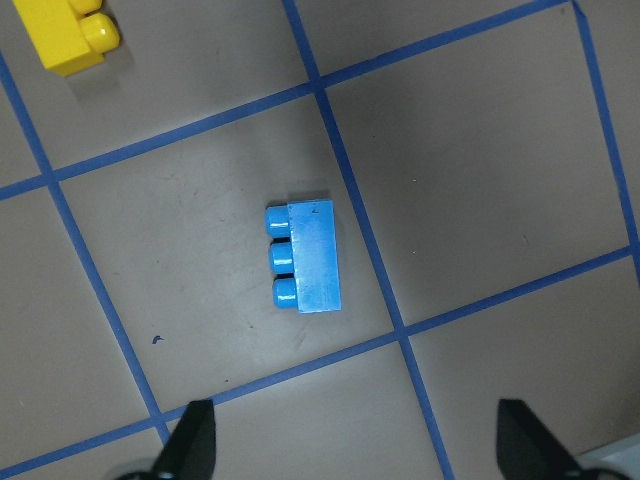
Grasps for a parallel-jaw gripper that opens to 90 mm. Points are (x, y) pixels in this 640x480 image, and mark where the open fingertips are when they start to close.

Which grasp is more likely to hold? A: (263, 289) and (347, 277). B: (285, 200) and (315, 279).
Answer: A

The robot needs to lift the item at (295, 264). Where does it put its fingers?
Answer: [[257, 258], [346, 249]]

